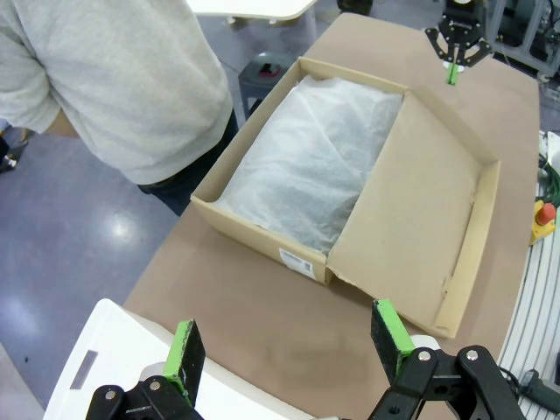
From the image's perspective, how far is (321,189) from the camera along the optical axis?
1.451 feet

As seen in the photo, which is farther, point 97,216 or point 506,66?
point 97,216

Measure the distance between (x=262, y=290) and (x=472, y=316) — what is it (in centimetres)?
33.2

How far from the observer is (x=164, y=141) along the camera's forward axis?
22.86 inches

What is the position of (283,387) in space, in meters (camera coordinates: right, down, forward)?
(-0.003, 0.230, 0.415)

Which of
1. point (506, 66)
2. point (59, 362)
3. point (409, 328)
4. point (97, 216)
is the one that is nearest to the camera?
point (409, 328)

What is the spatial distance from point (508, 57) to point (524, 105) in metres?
1.98

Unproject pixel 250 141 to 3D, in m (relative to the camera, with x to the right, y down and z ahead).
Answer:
(-0.057, -0.136, 0.489)

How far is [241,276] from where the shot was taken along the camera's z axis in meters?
0.49

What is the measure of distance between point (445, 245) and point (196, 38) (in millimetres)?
580

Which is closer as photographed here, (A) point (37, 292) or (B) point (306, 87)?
(B) point (306, 87)

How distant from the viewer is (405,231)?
40.4cm

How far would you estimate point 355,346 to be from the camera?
42.6 cm

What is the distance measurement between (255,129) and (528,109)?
0.64 m

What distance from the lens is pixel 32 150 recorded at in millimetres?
2056

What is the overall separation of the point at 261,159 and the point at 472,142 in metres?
0.36

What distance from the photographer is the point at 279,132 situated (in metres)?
0.48

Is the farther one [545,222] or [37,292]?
[37,292]

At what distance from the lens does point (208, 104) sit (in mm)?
608

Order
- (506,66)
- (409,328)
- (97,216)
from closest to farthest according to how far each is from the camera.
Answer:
(409,328)
(506,66)
(97,216)

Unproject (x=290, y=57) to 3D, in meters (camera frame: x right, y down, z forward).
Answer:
(0.018, -0.824, 1.390)

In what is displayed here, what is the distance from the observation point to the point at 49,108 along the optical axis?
414 millimetres

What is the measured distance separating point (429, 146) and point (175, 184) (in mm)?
547
